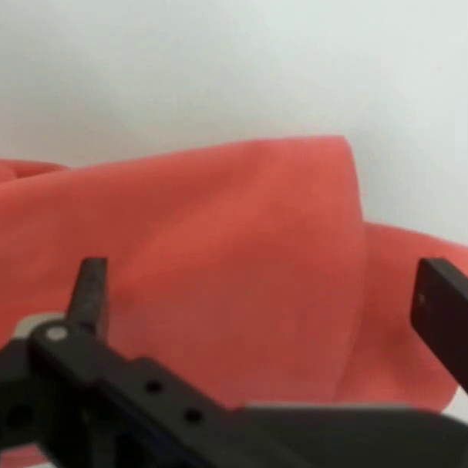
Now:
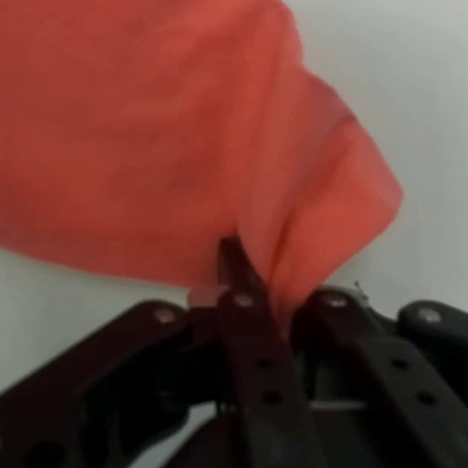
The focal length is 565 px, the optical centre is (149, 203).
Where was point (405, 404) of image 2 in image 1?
on the gripper
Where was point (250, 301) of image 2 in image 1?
on the gripper
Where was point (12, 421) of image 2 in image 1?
on the gripper
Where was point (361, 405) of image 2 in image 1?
on the gripper
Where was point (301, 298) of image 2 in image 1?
on the gripper
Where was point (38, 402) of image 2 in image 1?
on the gripper
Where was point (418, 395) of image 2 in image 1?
on the gripper
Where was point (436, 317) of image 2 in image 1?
on the gripper
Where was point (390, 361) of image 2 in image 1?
on the gripper
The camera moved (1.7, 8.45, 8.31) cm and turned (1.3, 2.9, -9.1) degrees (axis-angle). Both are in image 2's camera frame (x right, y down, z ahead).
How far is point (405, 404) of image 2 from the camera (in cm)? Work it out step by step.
Match in image 1: it moves with the camera, so can't triangulate
Depth by eye ≈ 8.7 cm
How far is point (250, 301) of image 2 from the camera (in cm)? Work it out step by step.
Match in image 1: it moves with the camera, so can't triangulate
Depth by eye ≈ 12.6 cm
